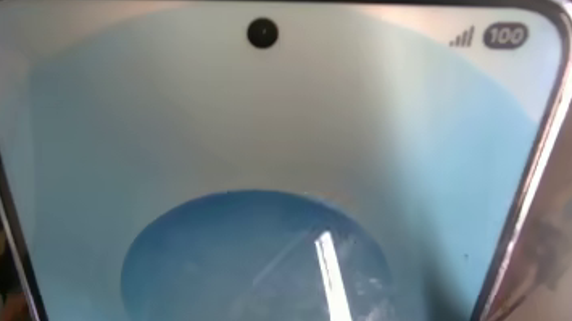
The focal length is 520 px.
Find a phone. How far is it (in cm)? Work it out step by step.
Location: (269, 131)
Opposite edges: (4, 213), (522, 213)
Apparent span = 522 - 4 = 518 px
True span ~ 7.1 cm
Distance = focal length * true span / apparent span = 520 * 7.1 / 518 = 7.1 cm
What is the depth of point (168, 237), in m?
0.074
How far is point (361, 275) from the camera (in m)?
0.076
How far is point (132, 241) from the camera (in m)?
0.074
